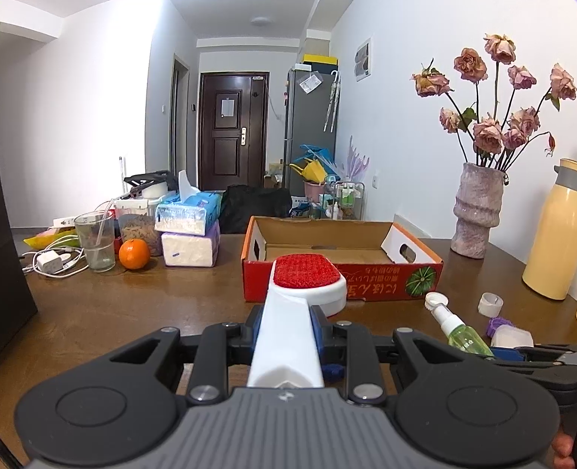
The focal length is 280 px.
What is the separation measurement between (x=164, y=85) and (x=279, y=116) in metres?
2.192

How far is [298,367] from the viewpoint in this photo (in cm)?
8.0

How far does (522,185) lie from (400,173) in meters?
0.940

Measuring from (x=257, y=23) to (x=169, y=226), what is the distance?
13.185 ft

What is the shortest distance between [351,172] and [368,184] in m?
0.419

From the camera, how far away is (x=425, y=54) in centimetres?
114.8

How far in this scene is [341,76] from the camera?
8.816ft

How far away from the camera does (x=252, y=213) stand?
184.6 cm

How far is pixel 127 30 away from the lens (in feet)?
6.284

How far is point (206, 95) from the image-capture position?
13.827ft

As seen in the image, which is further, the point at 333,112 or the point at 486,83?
the point at 333,112

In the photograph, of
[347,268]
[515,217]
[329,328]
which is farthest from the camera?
[515,217]

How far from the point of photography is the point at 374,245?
64.1cm

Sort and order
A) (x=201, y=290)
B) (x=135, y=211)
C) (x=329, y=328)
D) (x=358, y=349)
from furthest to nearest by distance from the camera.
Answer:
1. (x=135, y=211)
2. (x=201, y=290)
3. (x=329, y=328)
4. (x=358, y=349)

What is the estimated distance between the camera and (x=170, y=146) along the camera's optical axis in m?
3.304

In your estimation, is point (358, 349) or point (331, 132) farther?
point (331, 132)

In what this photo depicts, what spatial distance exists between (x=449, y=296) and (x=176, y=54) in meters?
3.858

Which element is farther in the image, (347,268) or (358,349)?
(347,268)

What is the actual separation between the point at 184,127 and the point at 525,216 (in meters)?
4.077

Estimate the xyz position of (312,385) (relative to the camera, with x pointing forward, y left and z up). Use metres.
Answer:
(0.073, -0.007, -0.044)

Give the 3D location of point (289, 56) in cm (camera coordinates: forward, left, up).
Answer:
(404.2, -1.1, 300.5)

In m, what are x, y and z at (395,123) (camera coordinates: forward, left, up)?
(1.621, -0.688, 0.719)

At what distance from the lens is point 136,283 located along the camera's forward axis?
0.439m
